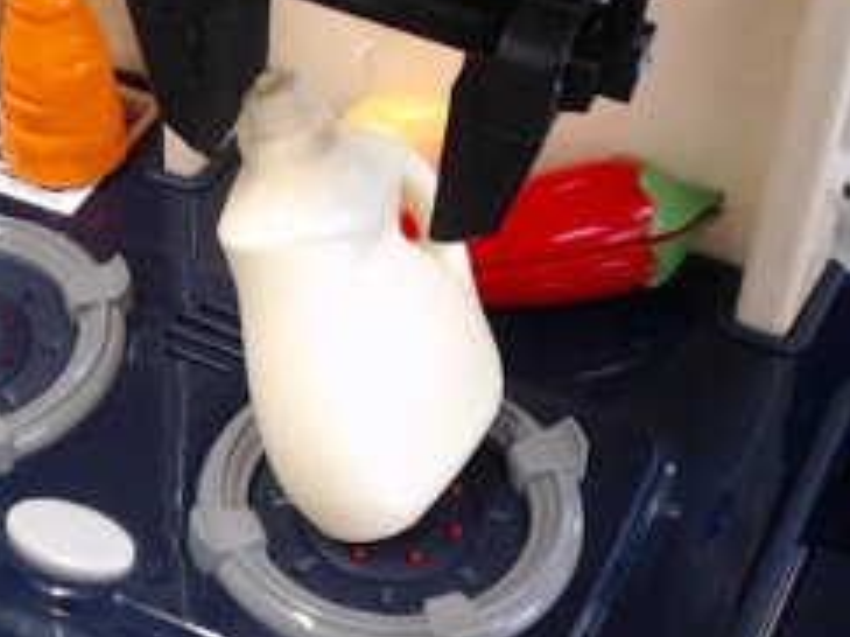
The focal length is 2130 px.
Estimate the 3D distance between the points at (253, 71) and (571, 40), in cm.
8.3
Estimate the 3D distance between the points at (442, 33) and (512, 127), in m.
0.020
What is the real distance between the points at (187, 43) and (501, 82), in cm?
5.9
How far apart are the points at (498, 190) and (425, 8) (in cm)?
3.4
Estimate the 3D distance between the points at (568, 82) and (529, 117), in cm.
0.8
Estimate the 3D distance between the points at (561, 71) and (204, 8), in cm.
6.6
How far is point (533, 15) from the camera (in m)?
0.344
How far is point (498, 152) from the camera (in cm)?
35.8
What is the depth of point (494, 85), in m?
0.347
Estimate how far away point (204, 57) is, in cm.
37.8
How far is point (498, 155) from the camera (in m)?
0.358
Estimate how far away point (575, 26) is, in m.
0.342
